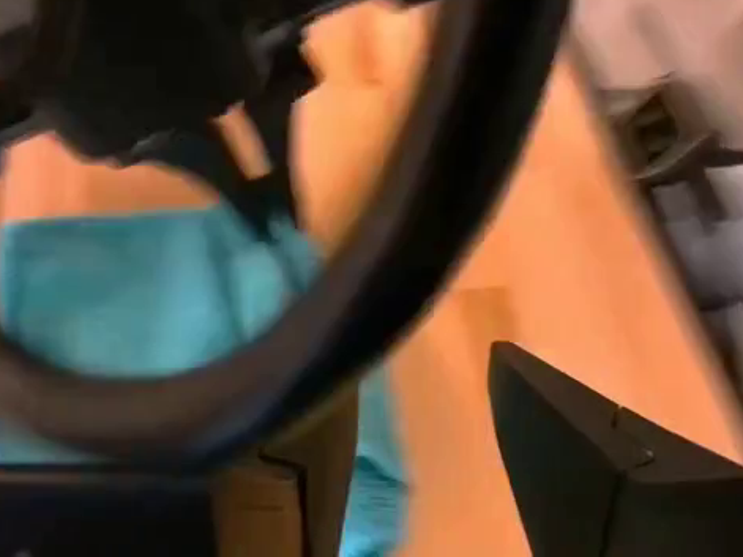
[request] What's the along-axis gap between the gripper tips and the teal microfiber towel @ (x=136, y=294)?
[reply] 8.7 centimetres ahead.
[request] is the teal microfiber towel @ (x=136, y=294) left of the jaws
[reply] yes
